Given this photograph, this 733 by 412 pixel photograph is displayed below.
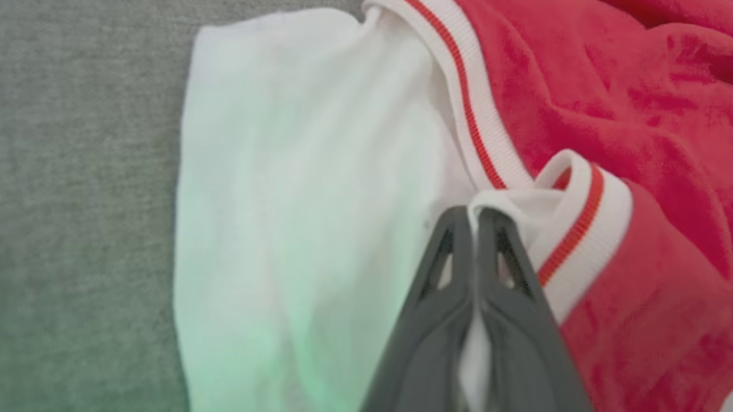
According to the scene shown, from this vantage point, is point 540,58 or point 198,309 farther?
point 540,58

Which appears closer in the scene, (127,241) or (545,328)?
(545,328)

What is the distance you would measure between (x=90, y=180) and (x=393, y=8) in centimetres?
8.0

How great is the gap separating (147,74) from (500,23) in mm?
92

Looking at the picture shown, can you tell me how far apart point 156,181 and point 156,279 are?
0.019m

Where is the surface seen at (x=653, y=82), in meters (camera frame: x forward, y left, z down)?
(0.170, -0.106, -0.045)

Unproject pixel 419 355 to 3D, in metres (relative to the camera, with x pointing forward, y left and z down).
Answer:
(0.070, -0.007, 0.019)

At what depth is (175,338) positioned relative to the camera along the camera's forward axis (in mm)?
104

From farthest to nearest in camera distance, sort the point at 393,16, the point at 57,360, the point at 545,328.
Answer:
1. the point at 393,16
2. the point at 57,360
3. the point at 545,328

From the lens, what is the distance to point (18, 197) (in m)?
0.104

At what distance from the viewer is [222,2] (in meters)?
0.133

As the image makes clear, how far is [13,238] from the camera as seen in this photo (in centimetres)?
10.1

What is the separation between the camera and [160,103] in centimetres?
11.8

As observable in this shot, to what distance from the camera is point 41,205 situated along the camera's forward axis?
4.11 inches

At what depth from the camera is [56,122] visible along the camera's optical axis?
0.110 metres

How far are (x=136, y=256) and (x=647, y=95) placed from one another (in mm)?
165

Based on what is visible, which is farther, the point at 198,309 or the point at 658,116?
the point at 658,116

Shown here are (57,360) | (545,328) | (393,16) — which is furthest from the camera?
(393,16)

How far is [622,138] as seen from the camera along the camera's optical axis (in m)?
0.139

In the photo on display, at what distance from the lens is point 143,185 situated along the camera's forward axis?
11.1 centimetres

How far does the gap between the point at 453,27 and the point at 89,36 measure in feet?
0.277

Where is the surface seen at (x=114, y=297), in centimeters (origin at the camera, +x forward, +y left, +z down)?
(10.3, 4.3, 1.5)

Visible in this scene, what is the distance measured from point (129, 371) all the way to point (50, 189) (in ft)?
0.118
